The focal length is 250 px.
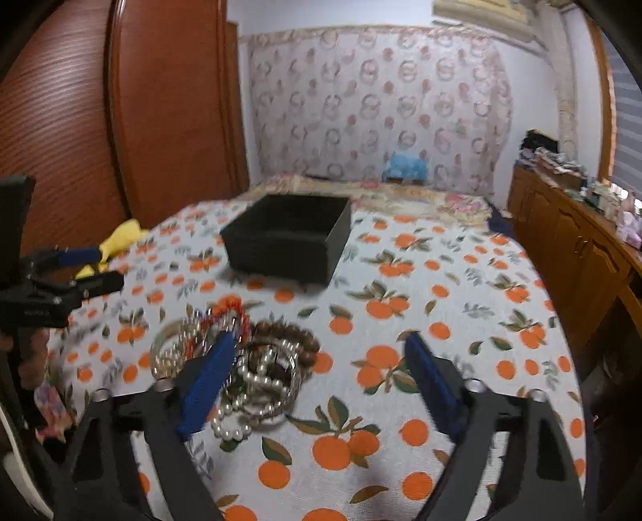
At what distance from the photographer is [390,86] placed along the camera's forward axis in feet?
5.05

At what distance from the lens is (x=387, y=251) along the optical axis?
0.32 meters

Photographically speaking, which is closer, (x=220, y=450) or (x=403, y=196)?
(x=220, y=450)

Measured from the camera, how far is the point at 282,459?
12.7 centimetres

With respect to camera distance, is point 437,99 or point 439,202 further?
point 437,99

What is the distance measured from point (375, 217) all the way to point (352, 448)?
0.34 m

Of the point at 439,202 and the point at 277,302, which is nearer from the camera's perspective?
the point at 277,302

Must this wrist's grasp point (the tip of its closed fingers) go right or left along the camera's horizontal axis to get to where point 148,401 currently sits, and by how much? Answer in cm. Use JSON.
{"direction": "left", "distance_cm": 5.6}

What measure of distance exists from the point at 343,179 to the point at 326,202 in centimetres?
195.4

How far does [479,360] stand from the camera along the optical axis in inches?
6.86

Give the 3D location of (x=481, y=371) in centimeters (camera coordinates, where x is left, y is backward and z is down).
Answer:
(-13.8, -16.5, 8.6)

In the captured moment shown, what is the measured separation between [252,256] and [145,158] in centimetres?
91.4

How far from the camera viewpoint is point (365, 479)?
113 millimetres

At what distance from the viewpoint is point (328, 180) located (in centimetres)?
150.3

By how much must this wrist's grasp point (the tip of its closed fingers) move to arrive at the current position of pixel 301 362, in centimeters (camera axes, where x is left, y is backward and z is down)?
(1.5, -5.1, 3.4)

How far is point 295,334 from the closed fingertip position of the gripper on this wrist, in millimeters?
80

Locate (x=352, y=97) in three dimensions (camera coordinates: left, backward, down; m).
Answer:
(-0.277, -1.684, -1.444)

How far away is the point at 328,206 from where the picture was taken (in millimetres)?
341

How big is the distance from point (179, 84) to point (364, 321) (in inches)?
49.88

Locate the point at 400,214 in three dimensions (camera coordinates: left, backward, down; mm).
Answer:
(-378, -1100, -265)

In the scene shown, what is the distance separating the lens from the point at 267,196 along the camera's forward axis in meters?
0.35

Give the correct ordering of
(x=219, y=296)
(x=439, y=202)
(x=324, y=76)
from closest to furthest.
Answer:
(x=219, y=296) → (x=439, y=202) → (x=324, y=76)

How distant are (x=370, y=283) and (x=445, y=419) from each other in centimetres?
21.0

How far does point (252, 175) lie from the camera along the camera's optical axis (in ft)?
7.50

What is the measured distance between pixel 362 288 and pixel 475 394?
20.2 centimetres

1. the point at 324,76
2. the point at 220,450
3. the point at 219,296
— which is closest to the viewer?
the point at 220,450

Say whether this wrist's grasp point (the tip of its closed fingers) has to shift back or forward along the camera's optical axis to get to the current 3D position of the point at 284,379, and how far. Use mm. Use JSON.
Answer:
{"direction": "forward", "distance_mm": 33}
